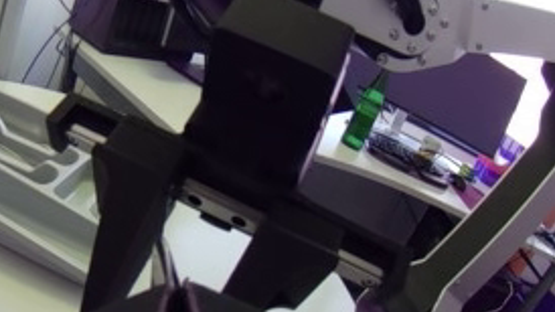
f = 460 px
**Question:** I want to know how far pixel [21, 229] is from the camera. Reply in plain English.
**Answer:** The camera sees pixel [21, 229] at a depth of 40.8 cm.

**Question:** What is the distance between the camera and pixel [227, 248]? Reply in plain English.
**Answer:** From where the picture was taken, pixel [227, 248] is about 64.0 cm away.

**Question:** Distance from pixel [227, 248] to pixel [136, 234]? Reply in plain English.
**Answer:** The 3D distance between pixel [136, 234] and pixel [227, 248] comes to 50.4 cm.

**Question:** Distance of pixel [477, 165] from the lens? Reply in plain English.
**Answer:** Along the camera's viewing axis, pixel [477, 165] is 204.7 cm out.

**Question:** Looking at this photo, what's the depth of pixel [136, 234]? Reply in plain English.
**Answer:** The distance from the camera to pixel [136, 234] comes out to 14.8 cm.

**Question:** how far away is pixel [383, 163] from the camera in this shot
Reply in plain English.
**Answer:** The distance from the camera to pixel [383, 163] comes out to 147.4 cm.

